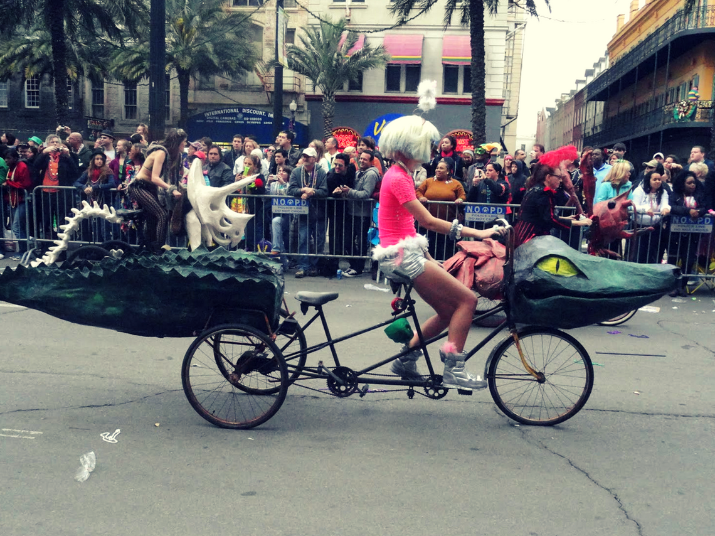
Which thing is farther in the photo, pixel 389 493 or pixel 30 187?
pixel 30 187

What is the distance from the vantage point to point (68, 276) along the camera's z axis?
4.70m

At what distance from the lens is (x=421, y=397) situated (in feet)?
18.3

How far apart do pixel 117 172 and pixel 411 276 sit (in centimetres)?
904

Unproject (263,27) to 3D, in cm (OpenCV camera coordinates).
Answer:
(-583, -1496, 4434)

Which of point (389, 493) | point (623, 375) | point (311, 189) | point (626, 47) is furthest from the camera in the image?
point (626, 47)

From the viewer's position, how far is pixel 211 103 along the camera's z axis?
44625 mm

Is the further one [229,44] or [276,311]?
[229,44]

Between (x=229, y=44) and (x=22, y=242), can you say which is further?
(x=229, y=44)

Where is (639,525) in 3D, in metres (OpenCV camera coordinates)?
(1.42, 1.29, 3.58)

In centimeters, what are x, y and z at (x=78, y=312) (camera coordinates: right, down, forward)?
(-185, 29, 472)

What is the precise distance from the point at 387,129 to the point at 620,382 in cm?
314

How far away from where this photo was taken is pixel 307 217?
36.7ft

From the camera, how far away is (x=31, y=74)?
1591 inches

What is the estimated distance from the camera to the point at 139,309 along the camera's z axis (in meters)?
4.71

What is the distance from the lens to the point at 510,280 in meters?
4.76

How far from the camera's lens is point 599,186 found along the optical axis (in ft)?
38.1

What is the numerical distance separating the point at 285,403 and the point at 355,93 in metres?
37.2

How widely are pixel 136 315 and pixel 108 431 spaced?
0.78m

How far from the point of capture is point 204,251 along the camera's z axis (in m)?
5.11

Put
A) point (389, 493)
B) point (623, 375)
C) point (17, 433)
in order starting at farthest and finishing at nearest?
1. point (623, 375)
2. point (17, 433)
3. point (389, 493)

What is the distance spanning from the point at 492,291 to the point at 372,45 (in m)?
37.1

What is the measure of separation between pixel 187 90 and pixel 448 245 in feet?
113
